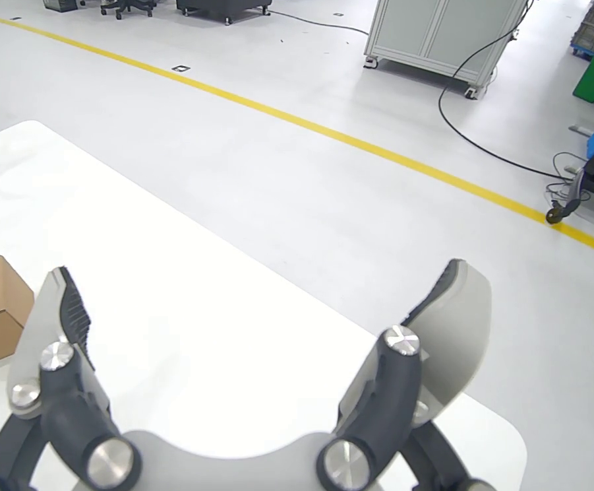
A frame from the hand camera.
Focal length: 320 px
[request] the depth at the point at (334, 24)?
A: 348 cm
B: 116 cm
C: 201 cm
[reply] A
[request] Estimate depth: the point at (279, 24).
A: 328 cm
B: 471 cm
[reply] A
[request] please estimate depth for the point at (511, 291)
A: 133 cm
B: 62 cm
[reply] A
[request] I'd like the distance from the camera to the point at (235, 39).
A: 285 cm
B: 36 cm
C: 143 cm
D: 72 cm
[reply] A
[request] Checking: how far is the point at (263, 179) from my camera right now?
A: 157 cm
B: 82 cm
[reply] A
